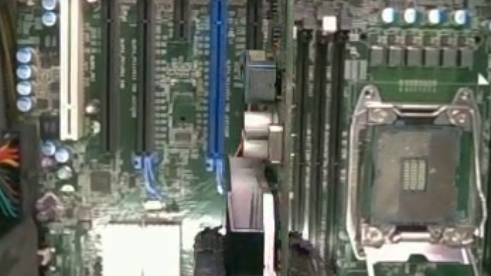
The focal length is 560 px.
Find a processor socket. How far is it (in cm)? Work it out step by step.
Position in the image: (413, 170)
Edge pixels: (415, 104), (415, 241)
Size in pixels = 241 − 104 = 137 px
Physical size ≈ 8.0 cm
Depth = focal length × physical size / size in pixels = 560 × 8.0 / 137 = 32.7 cm
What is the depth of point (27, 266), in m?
0.289
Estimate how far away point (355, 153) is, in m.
0.323
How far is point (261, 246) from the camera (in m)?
0.126
